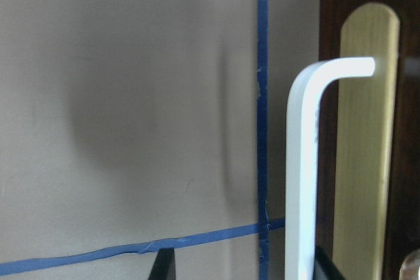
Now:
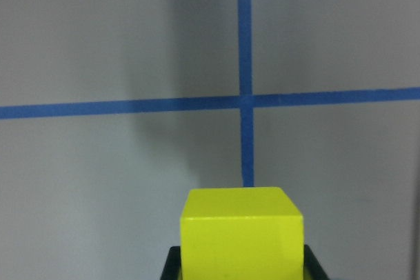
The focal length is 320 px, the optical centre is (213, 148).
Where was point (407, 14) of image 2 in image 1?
out of view
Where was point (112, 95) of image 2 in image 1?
out of view
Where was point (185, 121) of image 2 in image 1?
out of view
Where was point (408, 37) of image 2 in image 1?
out of view
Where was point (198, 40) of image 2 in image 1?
out of view
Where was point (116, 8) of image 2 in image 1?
out of view
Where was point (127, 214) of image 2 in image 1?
out of view
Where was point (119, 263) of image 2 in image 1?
out of view
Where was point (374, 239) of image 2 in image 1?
[101, 106]
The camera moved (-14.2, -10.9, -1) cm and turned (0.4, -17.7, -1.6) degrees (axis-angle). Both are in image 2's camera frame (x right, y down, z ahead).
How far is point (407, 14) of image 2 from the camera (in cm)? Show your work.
Match in image 1: out of view, so can't triangulate
Estimated depth ≈ 23.8 cm
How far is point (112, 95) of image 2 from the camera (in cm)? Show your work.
Match in image 1: out of view, so can't triangulate
Estimated depth ≈ 24.7 cm
